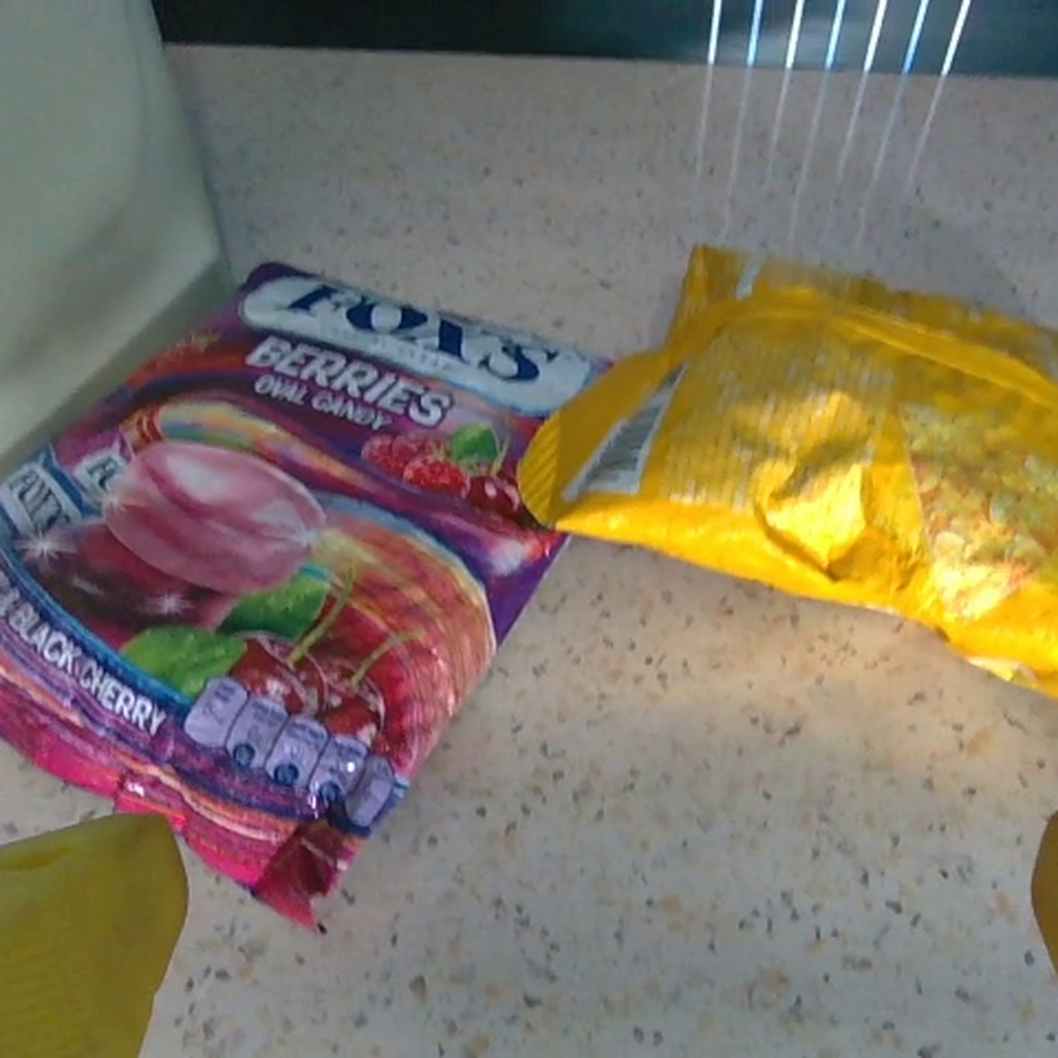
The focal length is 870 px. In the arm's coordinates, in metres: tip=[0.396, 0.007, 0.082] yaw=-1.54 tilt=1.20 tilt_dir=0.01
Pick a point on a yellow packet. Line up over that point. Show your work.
Yellow packet: pixel (880, 472)
Where the gripper would land: (588, 1023)
Error right in the picture ≈ 0.057 m
Error up in the picture ≈ 0.088 m
Picture right, in the arm's axes = (cos(yaw), sin(yaw)) = (cos(-1.54), sin(-1.54)) = (0.031, -1.000)
Picture up, in the arm's axes = (-sin(yaw), cos(yaw)) = (1.000, 0.031)
Move = error right × picture right + error up × picture up = 0.057 × (0.031, -1.000) + 0.088 × (1.000, 0.031) = (0.090, -0.054) m
Target = tip + move = (0.396, 0.007) + (0.090, -0.054) = (0.486, -0.047) m
Distance to move = √(0.090² + (-0.054)²) = 0.105 m
Already lined up (within 0.02 m)? 0.105 ≥ 0.02, so no
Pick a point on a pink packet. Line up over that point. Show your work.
Pink packet: pixel (252, 585)
Where the gripper would land: (588, 1023)
Error right in the picture ≈ -0.066 m
Error up in the picture ≈ 0.068 m
Picture right, in the arm's axes = (cos(yaw), sin(yaw)) = (cos(-1.54), sin(-1.54)) = (0.031, -1.000)
Picture up, in the arm's axes = (-sin(yaw), cos(yaw)) = (1.000, 0.031)
Move = error right × picture right + error up × picture up = -0.066 × (0.031, -1.000) + 0.068 × (1.000, 0.031) = (0.066, 0.068) m
Target = tip + move = (0.396, 0.007) + (0.066, 0.068) = (0.462, 0.075) m
Distance to move = √(0.066² + 0.068²) = 0.095 m
Already lined up (within 0.02 m)? 0.095 ≥ 0.02, so no
